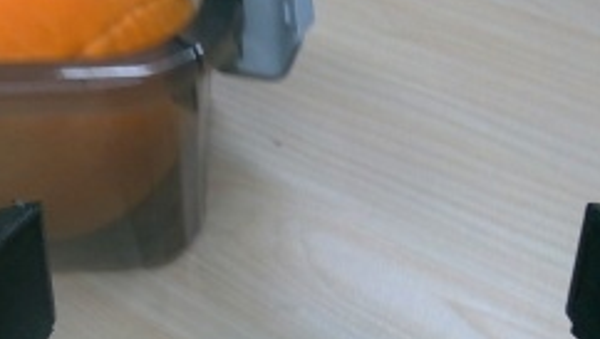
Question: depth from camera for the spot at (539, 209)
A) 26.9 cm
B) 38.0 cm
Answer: A

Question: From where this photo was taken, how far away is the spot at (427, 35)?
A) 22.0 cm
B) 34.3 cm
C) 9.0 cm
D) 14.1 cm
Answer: B

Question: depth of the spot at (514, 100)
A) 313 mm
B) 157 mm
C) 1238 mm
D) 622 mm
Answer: A

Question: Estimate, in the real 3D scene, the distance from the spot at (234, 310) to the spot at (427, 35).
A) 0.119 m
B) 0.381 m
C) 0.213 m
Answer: C

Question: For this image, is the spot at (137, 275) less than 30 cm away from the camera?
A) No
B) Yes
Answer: B

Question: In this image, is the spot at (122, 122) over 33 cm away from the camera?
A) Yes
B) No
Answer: B

